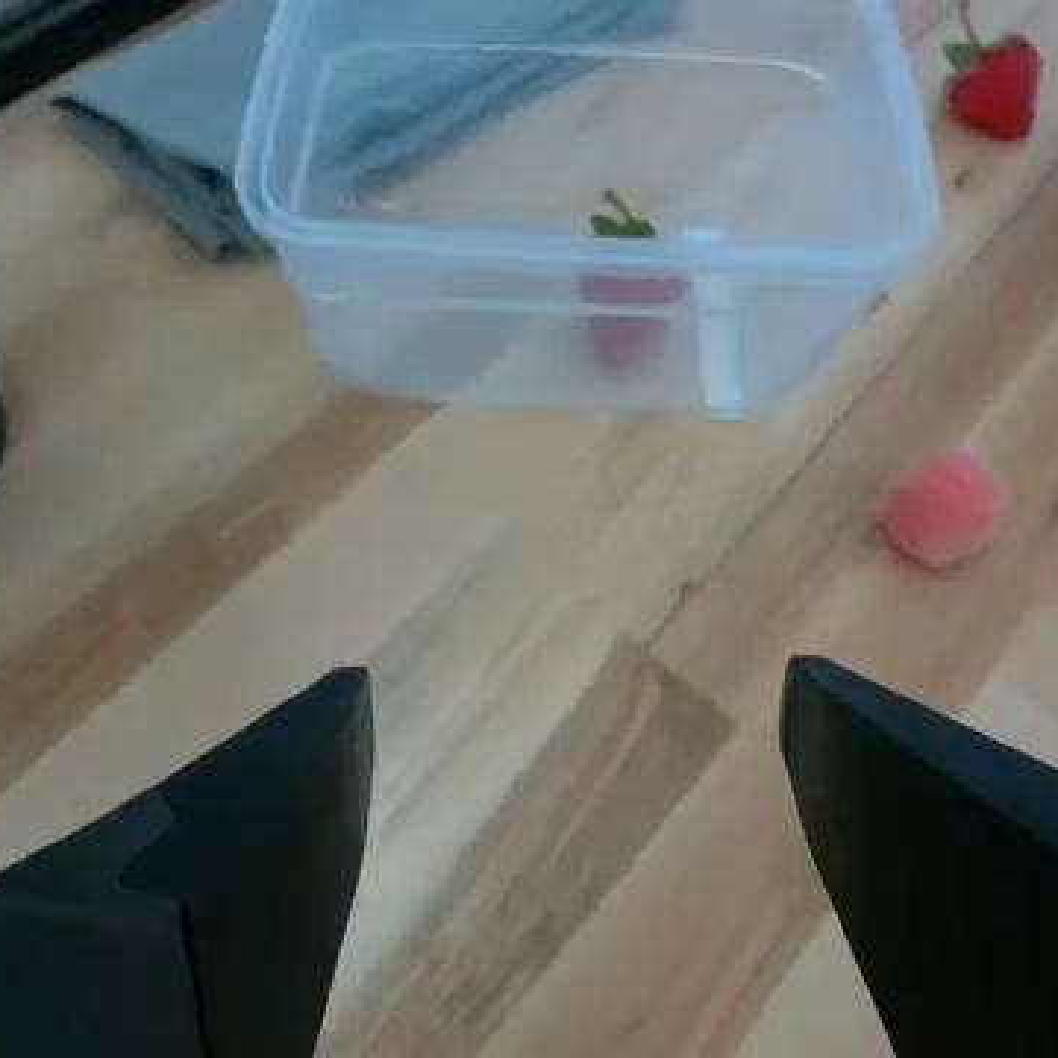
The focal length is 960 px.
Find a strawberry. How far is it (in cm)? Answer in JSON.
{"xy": [994, 69], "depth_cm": 35.2}
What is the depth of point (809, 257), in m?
0.224
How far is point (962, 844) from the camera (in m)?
0.071
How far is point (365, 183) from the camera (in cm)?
34.2
